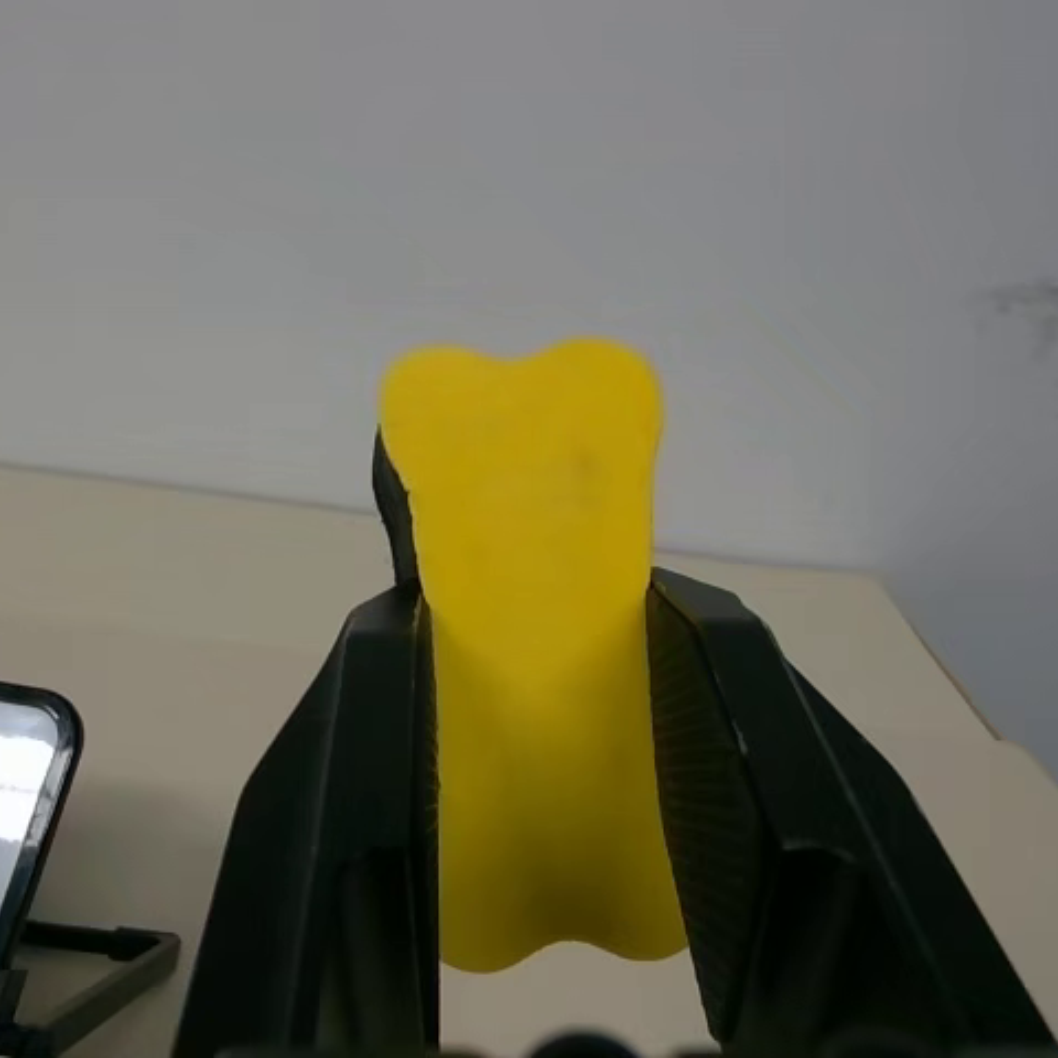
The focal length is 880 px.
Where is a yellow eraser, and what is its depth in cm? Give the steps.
Position in the image: (541, 640)
Endpoints: (518, 358), (548, 944)
Span in pixels = sqrt((548 - 518)**2 + (944 - 358)**2) = 587 px
Actual span ~ 6.4 cm
Distance = focal length * actual span / span in pixels = 880 * 6.4 / 587 = 9.6 cm
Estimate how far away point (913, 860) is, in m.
0.06
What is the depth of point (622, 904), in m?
0.09
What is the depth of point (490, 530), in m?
0.09
